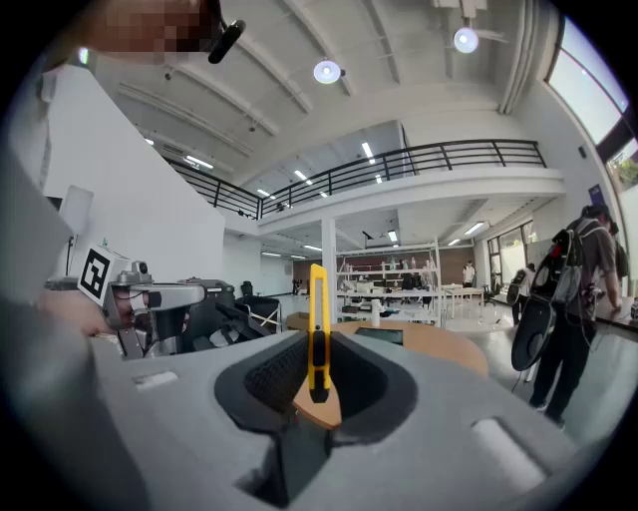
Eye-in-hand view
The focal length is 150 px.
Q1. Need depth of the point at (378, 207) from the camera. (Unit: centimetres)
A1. Depth: 265.4 cm.

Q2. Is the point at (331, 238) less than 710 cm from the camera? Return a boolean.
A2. true

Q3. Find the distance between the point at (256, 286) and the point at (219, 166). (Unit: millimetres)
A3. About 5342 mm apart.

